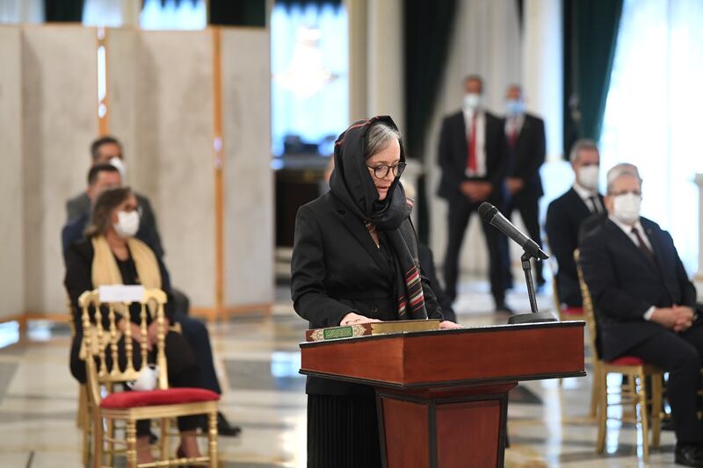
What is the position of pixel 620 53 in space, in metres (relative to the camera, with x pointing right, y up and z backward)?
(2.59, 1.74, -23.05)

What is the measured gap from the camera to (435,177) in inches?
1163

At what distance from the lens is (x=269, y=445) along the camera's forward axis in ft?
36.5

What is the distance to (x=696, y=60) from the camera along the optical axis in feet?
67.2

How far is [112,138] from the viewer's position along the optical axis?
14.8m

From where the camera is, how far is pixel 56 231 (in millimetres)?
18937

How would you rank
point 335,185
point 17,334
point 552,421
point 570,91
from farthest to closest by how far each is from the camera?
1. point 570,91
2. point 17,334
3. point 552,421
4. point 335,185

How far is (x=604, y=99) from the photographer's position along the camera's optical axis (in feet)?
76.8

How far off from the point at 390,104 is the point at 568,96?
2953 mm

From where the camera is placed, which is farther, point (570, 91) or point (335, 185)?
point (570, 91)

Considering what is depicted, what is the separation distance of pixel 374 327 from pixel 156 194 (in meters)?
14.0

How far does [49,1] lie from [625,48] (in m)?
9.63

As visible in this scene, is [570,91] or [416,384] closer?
[416,384]

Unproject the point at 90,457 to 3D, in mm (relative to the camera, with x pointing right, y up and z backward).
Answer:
(-1162, -996, -10664)

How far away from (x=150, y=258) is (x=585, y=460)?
2.19 metres

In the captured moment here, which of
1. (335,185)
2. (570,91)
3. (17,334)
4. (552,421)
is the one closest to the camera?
(335,185)

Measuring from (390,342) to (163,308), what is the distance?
552cm

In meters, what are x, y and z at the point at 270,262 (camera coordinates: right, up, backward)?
(-0.69, -0.24, -20.34)

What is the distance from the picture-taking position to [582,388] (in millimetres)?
14078

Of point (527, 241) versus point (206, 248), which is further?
point (206, 248)

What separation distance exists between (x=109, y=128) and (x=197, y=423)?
8880 mm

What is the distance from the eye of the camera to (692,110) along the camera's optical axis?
67.5 feet

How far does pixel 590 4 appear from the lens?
937 inches
